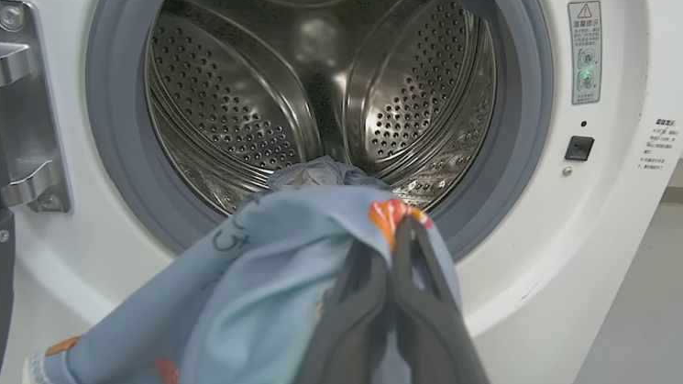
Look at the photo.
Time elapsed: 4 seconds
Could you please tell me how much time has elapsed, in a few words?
4 seconds
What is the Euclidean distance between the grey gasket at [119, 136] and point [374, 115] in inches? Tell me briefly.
The actual distance between the grey gasket at [119, 136] and point [374, 115] is close to 15.5 inches.
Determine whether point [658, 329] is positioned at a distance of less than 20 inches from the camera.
no
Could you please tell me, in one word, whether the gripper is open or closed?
Closed
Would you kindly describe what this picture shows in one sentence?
A dark gripper holds a light blue patterned cloth in front of the open door of a white front-loading washing machine with a shiny metal drum.
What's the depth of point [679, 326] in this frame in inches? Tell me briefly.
Point [679, 326] appears at a camera distance of 30.6 inches.
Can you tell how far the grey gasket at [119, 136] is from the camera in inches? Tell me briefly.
Looking through the camera, the grey gasket at [119, 136] is about 11.8 inches away.
